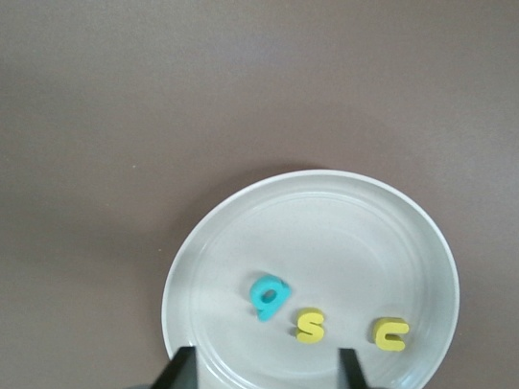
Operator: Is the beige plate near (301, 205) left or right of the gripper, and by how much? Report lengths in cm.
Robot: From here, 1.7 centimetres right.
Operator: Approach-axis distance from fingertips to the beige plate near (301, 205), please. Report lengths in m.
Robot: The beige plate near (301, 205): 0.088 metres.
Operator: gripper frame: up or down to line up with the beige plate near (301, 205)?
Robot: It's up.
